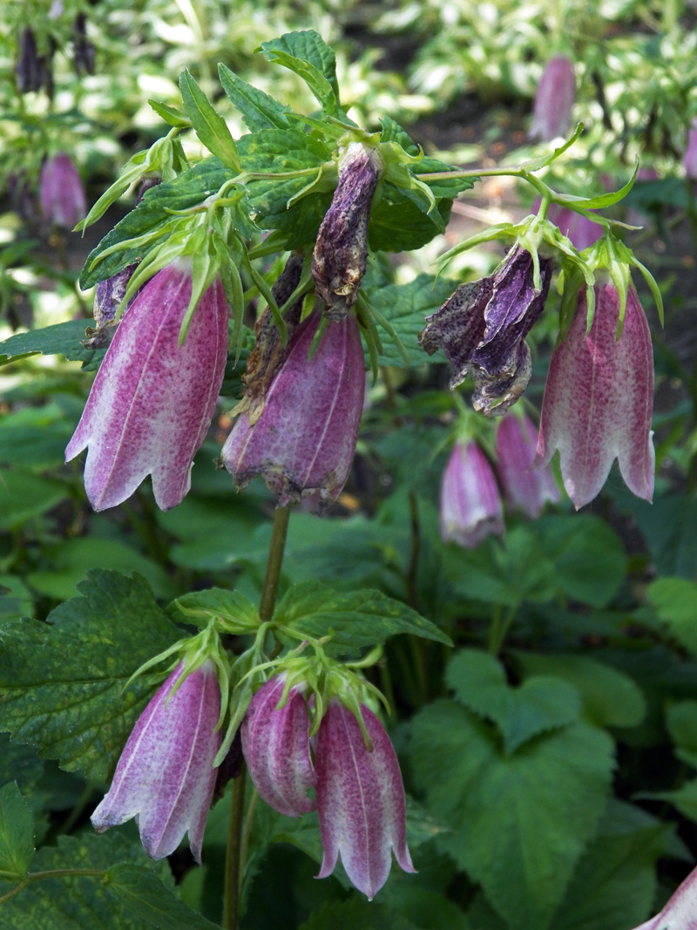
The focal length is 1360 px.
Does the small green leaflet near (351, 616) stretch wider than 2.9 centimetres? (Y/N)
N
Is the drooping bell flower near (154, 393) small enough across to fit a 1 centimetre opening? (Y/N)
N
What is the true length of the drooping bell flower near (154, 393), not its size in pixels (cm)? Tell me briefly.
5.3 centimetres end to end.
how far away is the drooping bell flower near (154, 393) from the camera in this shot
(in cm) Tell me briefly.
Approximately 28.2 centimetres.
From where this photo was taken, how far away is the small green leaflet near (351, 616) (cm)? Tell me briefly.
It's 32.7 centimetres away.
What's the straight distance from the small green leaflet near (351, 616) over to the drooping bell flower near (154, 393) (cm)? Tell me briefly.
8.0 centimetres
